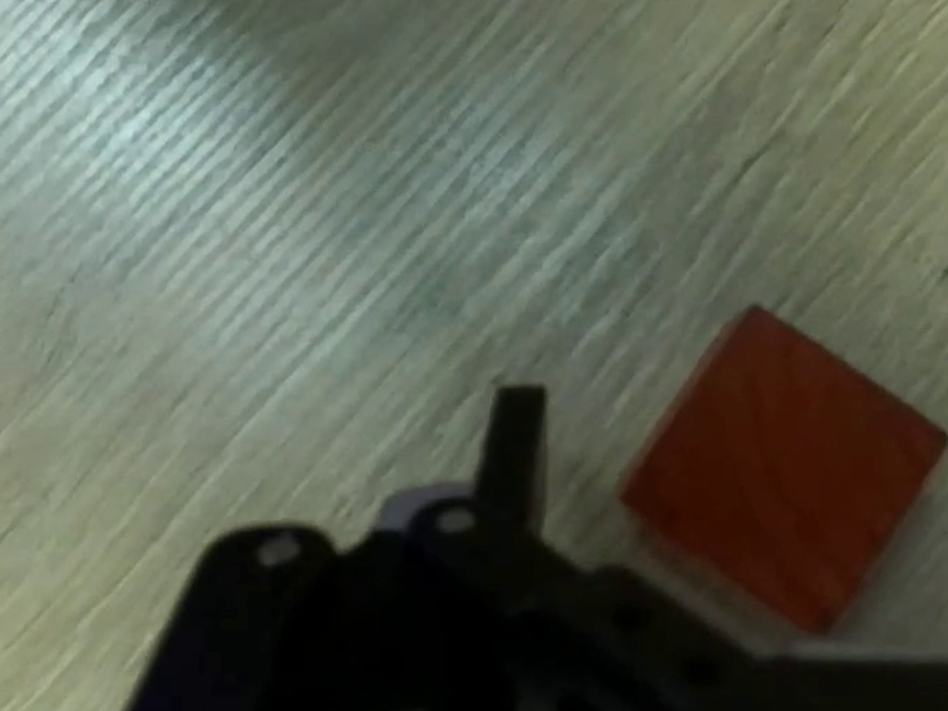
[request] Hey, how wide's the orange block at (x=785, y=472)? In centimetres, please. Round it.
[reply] Approx. 4 centimetres.
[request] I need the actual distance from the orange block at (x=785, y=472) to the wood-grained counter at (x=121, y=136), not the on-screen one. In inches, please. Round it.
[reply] Approx. 6 inches.
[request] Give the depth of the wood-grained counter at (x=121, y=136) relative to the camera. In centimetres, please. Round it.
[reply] Approx. 20 centimetres.
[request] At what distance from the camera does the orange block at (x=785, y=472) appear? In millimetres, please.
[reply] Approx. 174 millimetres.
